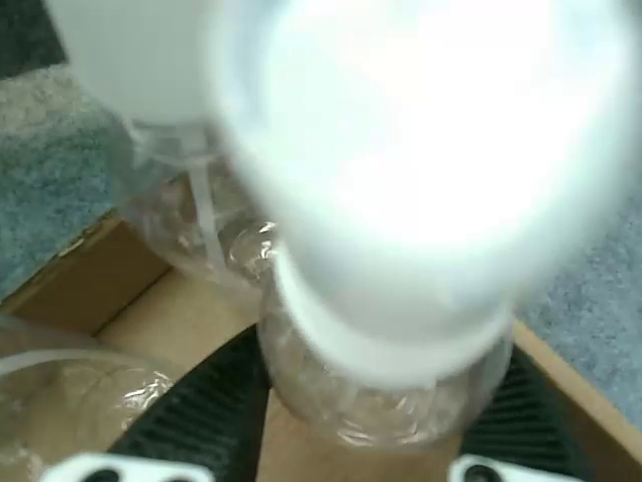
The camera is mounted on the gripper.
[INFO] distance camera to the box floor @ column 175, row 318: 159 mm.
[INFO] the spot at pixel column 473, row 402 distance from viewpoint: 94 mm.
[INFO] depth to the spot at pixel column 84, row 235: 131 mm.
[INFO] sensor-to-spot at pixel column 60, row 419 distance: 150 mm.
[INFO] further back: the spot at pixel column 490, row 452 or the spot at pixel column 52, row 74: The spot at pixel column 52, row 74.
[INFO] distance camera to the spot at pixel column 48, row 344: 147 mm.
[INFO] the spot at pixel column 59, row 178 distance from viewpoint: 183 mm.
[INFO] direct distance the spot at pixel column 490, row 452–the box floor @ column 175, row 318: 113 mm.
